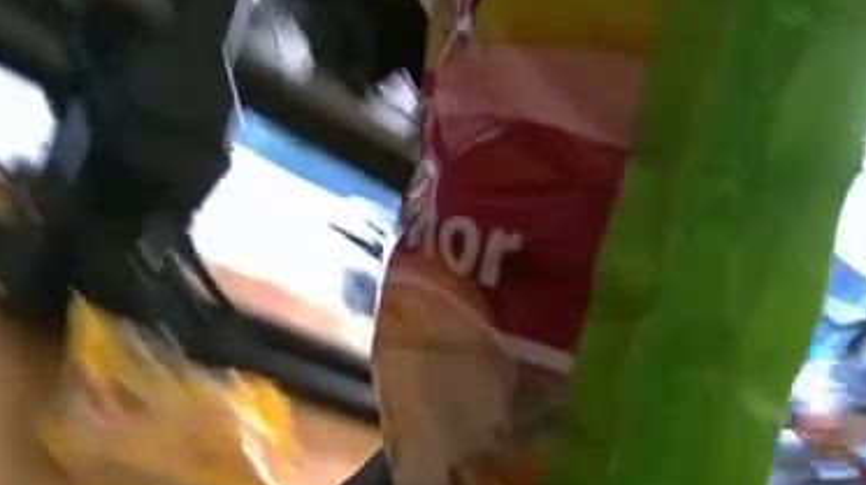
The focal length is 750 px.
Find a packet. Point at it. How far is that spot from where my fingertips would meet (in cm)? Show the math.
Where the fingertips would meet: at (526, 465), depth ~ 10.9 cm
Packet: at (628, 316), depth ~ 6.1 cm
Ahead = object depth - fingertip depth = 6.1 - 10.9 = -4.8 cm
Right of the fingertips ~ 0.4 cm
Down from the fingertips ~ -2.0 cm
Distance = sqrt(ahead**2 + right**2 + down**2) = sqrt((-4.8)**2 + 0.4**2 + (-2.0)**2) = 5.2 cm
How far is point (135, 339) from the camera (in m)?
0.449
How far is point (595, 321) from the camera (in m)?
0.062
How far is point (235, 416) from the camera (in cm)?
43.3
